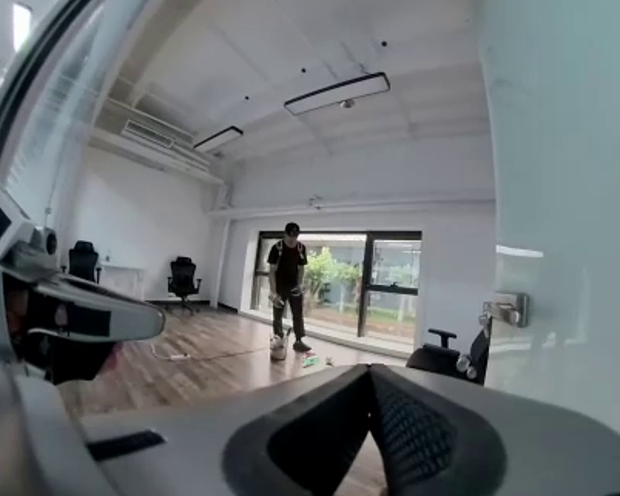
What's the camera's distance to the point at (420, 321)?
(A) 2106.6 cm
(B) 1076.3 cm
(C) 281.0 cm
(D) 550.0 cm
(C)
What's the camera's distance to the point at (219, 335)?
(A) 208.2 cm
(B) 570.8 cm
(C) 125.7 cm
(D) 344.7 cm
(D)
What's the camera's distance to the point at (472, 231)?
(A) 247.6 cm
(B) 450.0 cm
(A)
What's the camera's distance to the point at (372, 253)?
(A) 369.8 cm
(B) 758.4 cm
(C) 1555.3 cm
(A)
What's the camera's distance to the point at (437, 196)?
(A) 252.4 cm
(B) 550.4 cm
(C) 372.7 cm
(A)
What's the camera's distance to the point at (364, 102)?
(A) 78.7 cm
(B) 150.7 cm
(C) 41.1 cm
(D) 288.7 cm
(D)
